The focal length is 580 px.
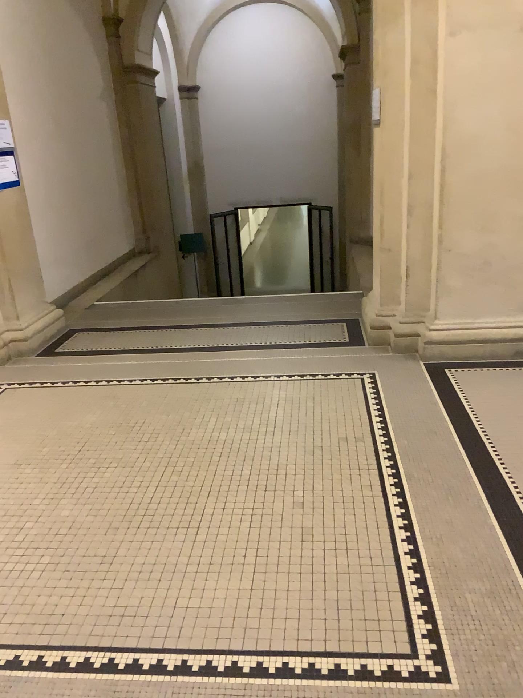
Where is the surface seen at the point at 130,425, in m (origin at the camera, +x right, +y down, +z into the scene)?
(-0.77, 0.50, 3.44)

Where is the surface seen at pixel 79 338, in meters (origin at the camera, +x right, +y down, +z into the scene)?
(-1.56, -0.03, 4.99)

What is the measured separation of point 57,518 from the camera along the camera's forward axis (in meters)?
2.61

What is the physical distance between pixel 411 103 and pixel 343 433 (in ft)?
7.30

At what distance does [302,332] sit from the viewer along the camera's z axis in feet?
15.6

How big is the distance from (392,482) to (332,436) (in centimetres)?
53

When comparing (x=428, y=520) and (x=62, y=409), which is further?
(x=62, y=409)

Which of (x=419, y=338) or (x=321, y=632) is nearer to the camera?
(x=321, y=632)

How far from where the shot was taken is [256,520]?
2.50 m

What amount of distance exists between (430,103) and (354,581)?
2.92m

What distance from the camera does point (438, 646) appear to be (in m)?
1.83

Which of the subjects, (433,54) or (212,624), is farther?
(433,54)

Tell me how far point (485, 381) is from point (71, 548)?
2.56 meters

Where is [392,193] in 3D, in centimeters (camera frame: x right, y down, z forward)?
(95, -106, 417)

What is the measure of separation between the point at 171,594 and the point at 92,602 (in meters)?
0.29

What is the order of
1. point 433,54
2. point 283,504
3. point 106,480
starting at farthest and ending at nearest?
point 433,54 > point 106,480 > point 283,504

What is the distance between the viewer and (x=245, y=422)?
338cm

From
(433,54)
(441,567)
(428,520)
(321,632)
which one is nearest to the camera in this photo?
(321,632)

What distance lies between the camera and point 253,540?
2.38 m

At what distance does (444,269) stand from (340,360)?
0.95 meters

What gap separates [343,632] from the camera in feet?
6.24

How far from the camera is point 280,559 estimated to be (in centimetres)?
226

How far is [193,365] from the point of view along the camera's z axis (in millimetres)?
4285
